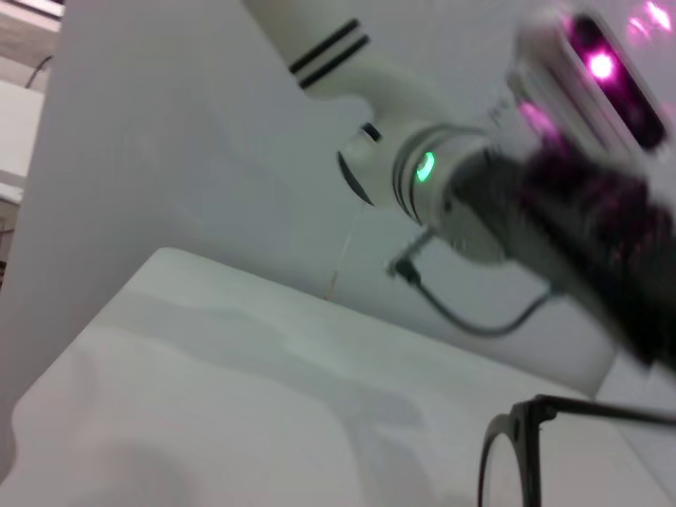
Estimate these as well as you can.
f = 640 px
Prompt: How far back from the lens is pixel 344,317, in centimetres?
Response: Around 79.6 cm

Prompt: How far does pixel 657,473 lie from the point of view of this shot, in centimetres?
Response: Around 72.4 cm

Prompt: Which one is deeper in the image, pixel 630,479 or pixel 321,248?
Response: Pixel 321,248

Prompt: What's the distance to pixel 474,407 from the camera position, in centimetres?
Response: Around 71.1 cm

